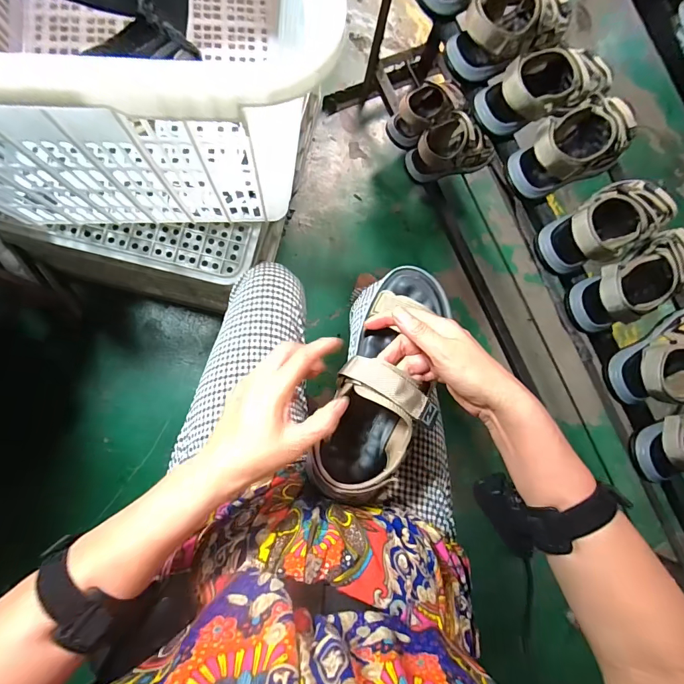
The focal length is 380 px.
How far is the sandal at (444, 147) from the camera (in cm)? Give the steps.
Edges: (410, 177), (481, 130)
Actual span ≈ 20.4 cm
Span in the image = √((481 - 410)² + (177 - 130)²) = 85 px
Depth = focal length × actual span / span in the image = 380 × 20.4 / 85 = 91.2 cm
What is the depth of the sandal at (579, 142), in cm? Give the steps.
Edges: (510, 184), (633, 114)
Actual span ≈ 23.4 cm
Span in the image = √((633 - 510)² + (184 - 114)²) = 142 px
Depth = focal length × actual span / span in the image = 380 × 23.4 / 142 = 62.6 cm
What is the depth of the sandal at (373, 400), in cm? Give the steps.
Edges: (420, 268), (353, 505)
Actual span ≈ 26.3 cm
Span in the image = √((420 - 353)² + (505 - 268)²) = 246 px
Depth = focal length × actual span / span in the image = 380 × 26.3 / 246 = 40.6 cm
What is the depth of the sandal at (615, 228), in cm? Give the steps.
Edges: (544, 266), (663, 189)
Actual span ≈ 23.6 cm
Span in the image = √((663 - 544)² + (266 - 189)²) = 142 px
Depth = focal length × actual span / span in the image = 380 × 23.6 / 142 = 63.2 cm
